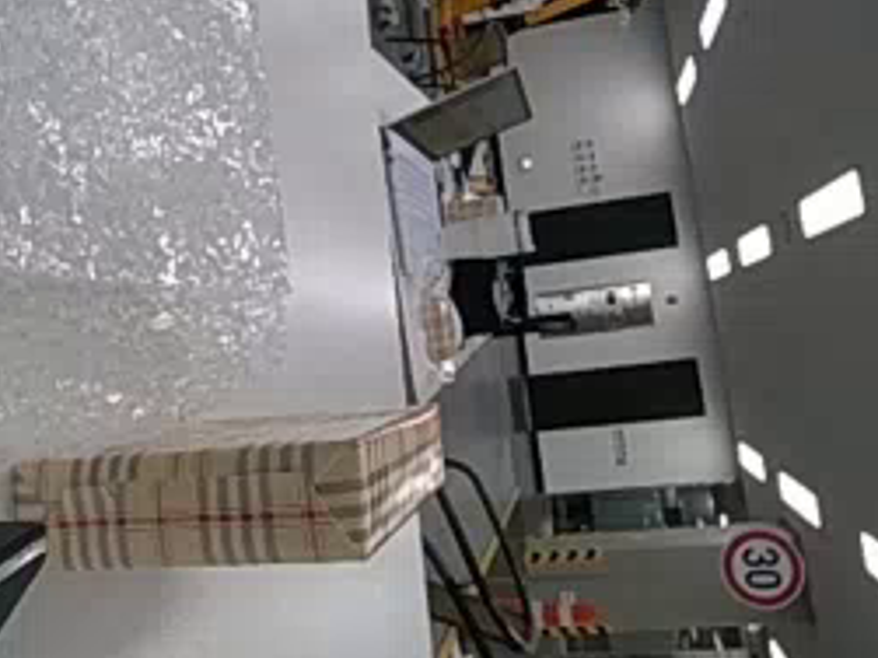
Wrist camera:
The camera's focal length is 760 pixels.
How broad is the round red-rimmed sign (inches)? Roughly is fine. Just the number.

17

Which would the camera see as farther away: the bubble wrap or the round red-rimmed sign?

round red-rimmed sign

